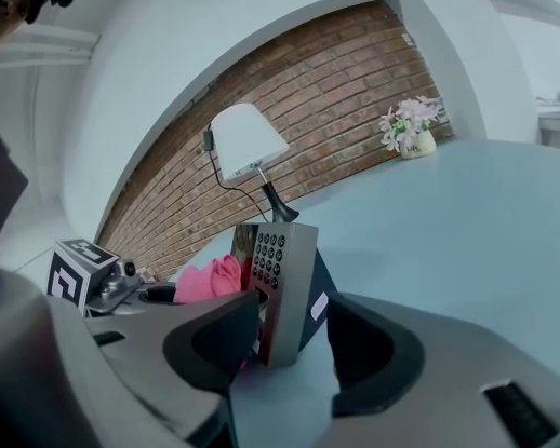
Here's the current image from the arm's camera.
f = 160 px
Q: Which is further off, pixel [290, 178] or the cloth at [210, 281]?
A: Pixel [290, 178].
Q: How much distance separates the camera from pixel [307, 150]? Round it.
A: ~62 centimetres.
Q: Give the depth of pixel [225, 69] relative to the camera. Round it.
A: ~50 centimetres.
